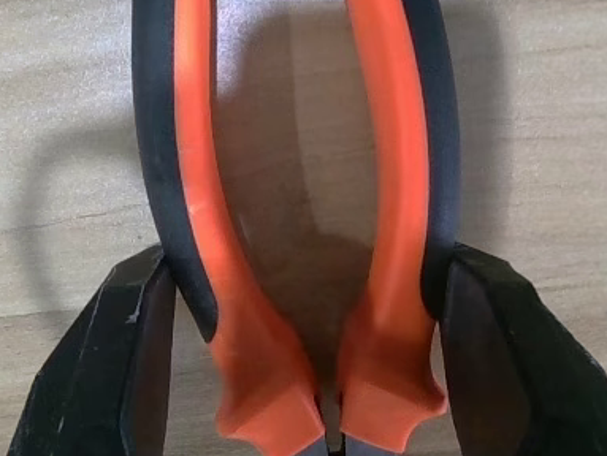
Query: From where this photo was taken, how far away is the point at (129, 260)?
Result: 111 mm.
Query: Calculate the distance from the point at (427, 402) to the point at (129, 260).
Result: 59 mm.
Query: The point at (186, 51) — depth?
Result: 102 mm.
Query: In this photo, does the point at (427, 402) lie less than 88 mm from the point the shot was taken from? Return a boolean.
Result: False
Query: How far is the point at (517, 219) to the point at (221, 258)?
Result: 55 mm.
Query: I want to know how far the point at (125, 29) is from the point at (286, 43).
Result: 29 mm.
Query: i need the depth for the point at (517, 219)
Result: 119 mm.
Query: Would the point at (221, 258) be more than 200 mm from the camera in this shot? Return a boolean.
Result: False
